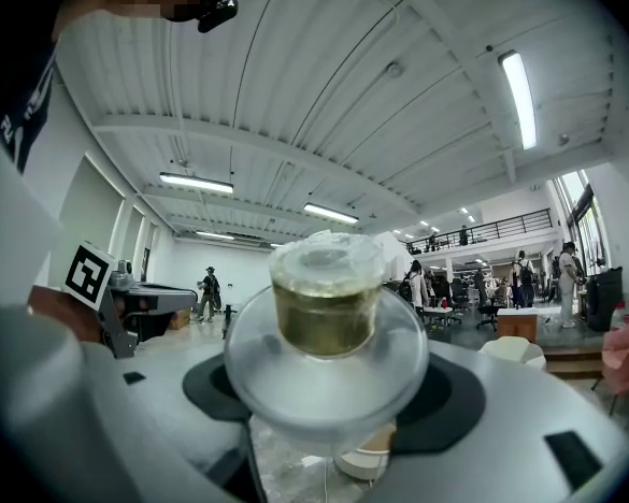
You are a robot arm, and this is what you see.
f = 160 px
Q1. Tell me the distance from the viewpoint to the spot at (246, 289).
[A] 5.74 m
[B] 8.32 m
A1. A

Q2. What's the distance from my viewpoint to the spot at (457, 124)?
[A] 0.77 m
[B] 1.12 m
A2. B

Q3. Range to the spot at (441, 278)?
[A] 1.95 m
[B] 3.04 m
A3. B

